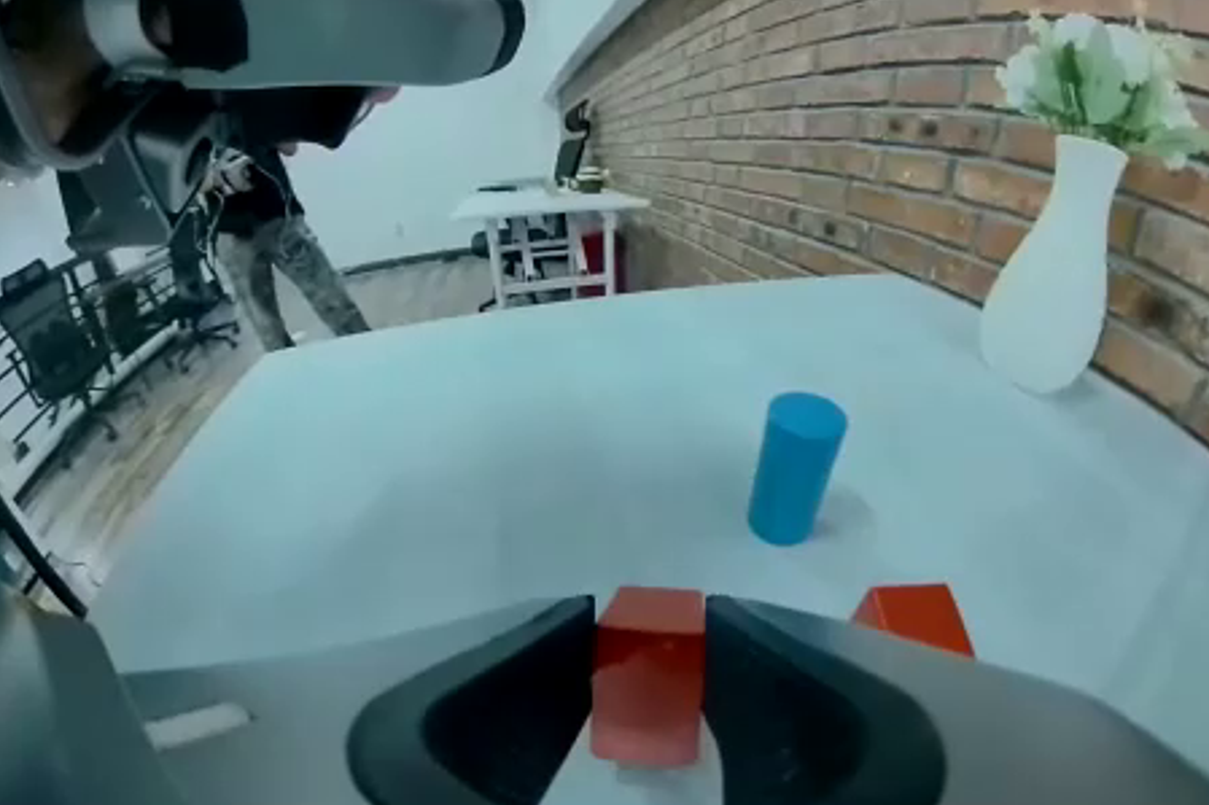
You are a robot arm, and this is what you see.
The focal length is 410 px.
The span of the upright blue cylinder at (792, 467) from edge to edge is 0.029 meters.
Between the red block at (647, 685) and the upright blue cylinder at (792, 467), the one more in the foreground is the red block.
